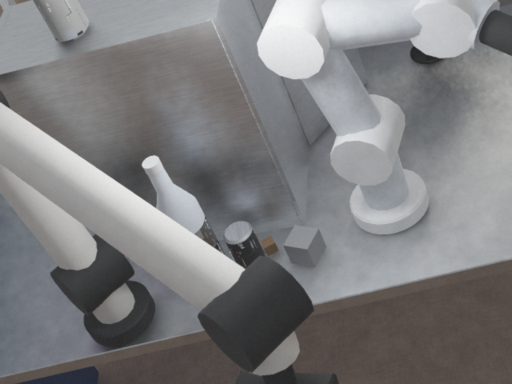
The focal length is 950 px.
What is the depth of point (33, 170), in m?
1.377
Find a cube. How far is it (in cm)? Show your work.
Pixel: (305, 246)
Edges: (284, 242), (325, 249)
Apparent size = sqrt((325 - 284)^2 + (249 - 242)^2) = 42 px
Actual size: about 7.6 cm
Depth = focal length * actual size / apparent size = 950 * 7.6 / 42 = 171.9 cm
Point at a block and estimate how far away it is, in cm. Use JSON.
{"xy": [270, 246], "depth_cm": 174.1}
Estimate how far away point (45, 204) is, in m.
1.577
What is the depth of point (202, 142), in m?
1.656
